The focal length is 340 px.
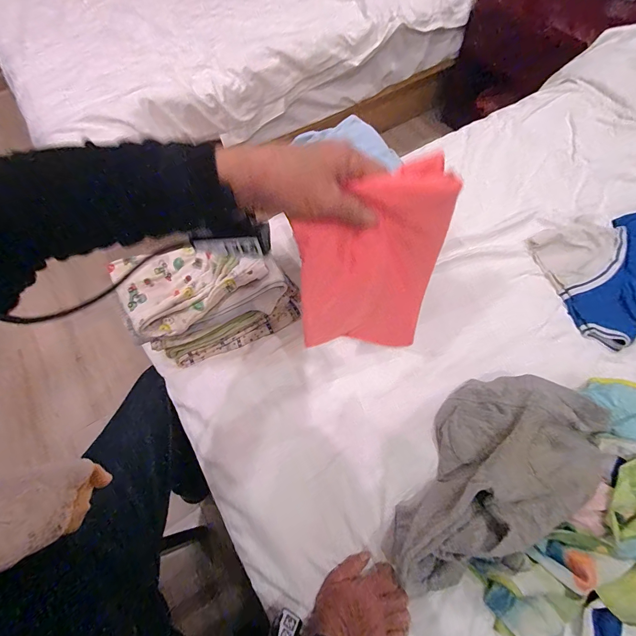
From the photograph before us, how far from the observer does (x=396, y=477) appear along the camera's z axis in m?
0.542

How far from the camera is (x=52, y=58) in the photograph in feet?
4.043

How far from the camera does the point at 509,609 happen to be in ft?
1.460

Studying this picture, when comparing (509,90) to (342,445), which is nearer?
(342,445)

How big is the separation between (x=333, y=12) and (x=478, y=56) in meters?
0.699

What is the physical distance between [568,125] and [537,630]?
3.722ft

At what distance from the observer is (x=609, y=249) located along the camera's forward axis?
0.732m

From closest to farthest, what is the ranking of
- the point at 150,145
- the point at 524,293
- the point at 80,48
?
1. the point at 150,145
2. the point at 524,293
3. the point at 80,48

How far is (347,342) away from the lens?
65.3 centimetres

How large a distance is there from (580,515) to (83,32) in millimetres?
1979

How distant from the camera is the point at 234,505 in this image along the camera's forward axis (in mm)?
538

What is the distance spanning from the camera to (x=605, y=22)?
52.93 inches

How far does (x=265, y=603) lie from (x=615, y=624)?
479 millimetres

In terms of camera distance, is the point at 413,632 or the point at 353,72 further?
the point at 353,72

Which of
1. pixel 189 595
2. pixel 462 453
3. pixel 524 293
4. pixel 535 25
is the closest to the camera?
pixel 462 453

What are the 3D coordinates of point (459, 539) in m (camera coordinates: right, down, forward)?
(0.188, 0.296, 0.446)

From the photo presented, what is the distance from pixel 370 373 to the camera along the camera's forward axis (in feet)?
2.039

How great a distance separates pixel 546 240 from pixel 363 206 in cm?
64.2

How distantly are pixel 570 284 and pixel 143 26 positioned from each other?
5.301ft

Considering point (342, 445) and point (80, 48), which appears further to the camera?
point (80, 48)

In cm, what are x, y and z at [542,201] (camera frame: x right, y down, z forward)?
(53.5, -27.6, 81.5)

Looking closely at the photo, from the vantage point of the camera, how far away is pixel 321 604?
1.546 ft

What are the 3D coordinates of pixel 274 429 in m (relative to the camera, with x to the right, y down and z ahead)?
(-0.074, 0.192, 0.581)
